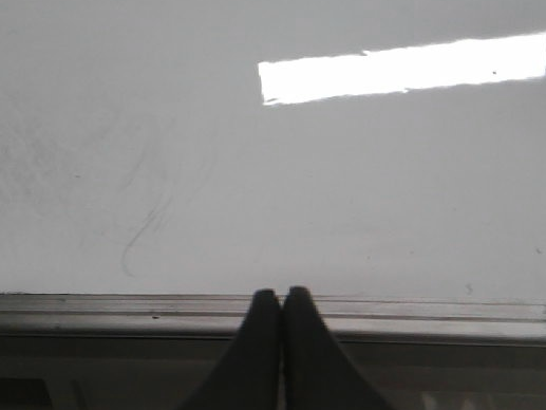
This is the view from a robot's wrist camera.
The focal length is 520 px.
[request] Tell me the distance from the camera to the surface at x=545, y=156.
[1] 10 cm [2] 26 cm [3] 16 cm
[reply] [2]
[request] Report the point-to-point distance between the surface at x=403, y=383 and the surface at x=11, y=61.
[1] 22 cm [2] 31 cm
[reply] [2]
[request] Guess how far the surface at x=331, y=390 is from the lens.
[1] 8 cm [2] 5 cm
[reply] [1]
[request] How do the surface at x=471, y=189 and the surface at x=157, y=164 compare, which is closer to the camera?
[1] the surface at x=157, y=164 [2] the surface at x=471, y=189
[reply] [2]
